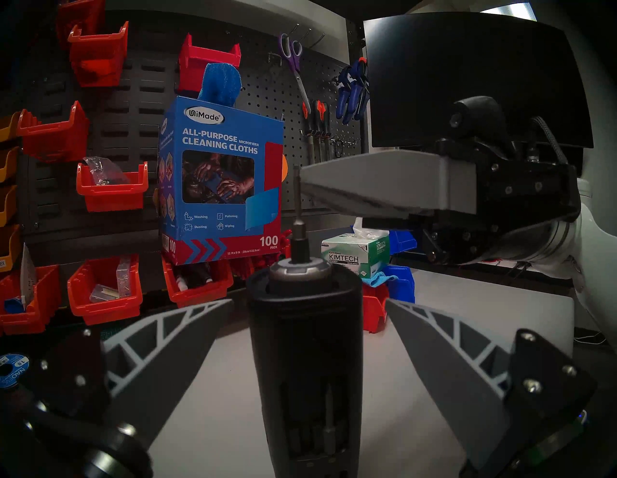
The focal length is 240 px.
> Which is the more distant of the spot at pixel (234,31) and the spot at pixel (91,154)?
The spot at pixel (234,31).
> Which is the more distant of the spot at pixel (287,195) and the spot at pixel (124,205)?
The spot at pixel (287,195).
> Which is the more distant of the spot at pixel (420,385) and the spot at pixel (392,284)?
The spot at pixel (392,284).
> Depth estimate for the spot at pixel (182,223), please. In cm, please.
32.0 cm.
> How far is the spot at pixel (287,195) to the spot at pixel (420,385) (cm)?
53.9 cm.
